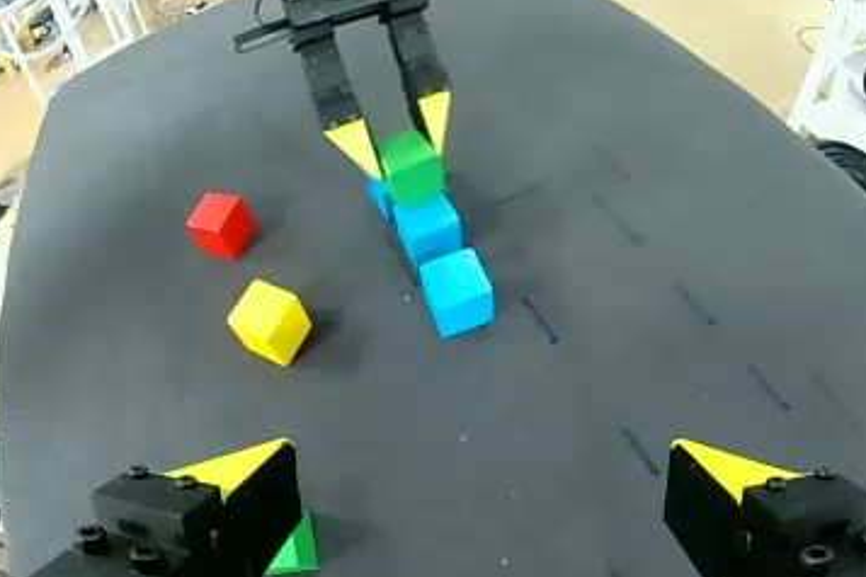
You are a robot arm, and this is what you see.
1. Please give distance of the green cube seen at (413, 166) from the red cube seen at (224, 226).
5 inches
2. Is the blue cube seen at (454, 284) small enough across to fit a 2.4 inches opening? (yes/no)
yes
